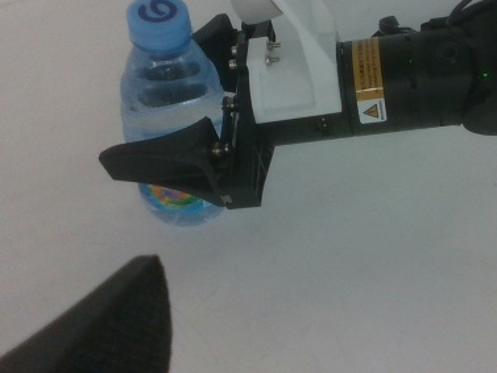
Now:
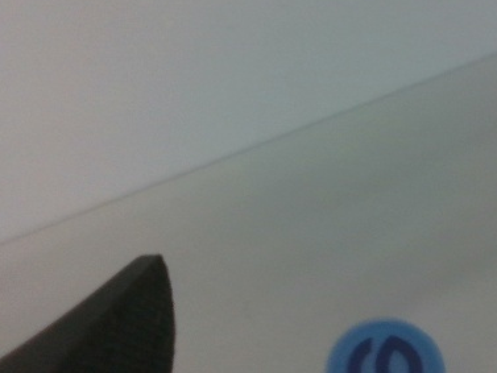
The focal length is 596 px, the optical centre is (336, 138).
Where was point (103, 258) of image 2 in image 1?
[5, 55]
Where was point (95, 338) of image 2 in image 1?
on the gripper
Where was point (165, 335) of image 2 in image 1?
on the gripper
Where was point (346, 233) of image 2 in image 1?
hidden
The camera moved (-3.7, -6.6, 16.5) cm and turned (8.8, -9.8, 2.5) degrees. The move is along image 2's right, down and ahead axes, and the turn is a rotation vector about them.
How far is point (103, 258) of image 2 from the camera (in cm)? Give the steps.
In image 1: (5, 55)
Lens distortion: small
Corrected for the turn = (5, 55) rotated by (-8.8, 9.8, -2.5) degrees = (129, 161)
Shift in y = 161 - 258 = -97 px
Pixels from centre = 161 - 138 = 23 px
Depth = (focal length * move down - pixels from centre * move ahead) / shift = (596 * (-6.6) - 23 * 16.5) / (-97) = (-3933.6 - 379.5) / (-97) = -4313.1 / (-97) = 44.5 cm
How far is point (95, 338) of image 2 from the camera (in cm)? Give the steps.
In image 1: it moves with the camera, so can't triangulate
Depth by eye ~ 8.6 cm
